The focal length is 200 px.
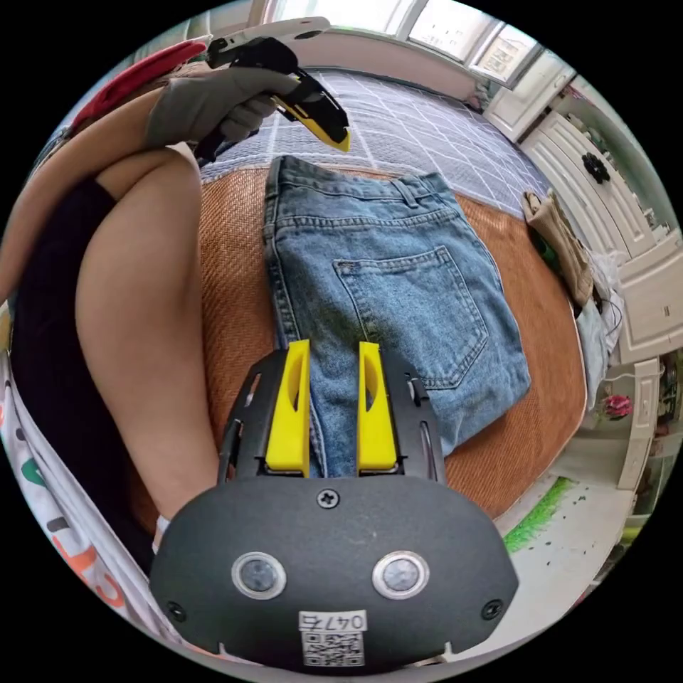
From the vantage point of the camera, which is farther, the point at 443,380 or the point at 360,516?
the point at 443,380

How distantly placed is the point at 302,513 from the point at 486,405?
256 mm

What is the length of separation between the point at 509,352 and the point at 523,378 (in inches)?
1.94

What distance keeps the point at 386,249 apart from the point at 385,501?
24.7 cm

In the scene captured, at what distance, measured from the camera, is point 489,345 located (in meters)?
0.22

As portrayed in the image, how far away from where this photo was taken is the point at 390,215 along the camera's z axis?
24.0 cm

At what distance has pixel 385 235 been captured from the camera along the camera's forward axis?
9.02 inches

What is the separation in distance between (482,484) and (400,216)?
1.404ft

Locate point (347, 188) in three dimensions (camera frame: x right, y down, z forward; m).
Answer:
(0.005, -0.223, 0.228)

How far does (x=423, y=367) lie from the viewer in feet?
0.67

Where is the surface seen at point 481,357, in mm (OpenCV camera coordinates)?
(168, 11, 213)

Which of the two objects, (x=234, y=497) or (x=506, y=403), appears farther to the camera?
(x=506, y=403)

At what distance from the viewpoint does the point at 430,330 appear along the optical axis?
0.21 metres

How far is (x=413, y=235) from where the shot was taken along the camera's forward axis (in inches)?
9.41

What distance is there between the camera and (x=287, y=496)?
0.150ft

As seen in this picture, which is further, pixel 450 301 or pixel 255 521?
pixel 450 301

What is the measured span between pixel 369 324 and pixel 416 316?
0.06 m

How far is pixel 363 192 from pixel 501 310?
0.25 metres

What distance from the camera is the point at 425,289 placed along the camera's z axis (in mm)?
229

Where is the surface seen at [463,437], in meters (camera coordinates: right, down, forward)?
(0.150, 0.112, 0.212)

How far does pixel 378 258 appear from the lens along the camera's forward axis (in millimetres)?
222
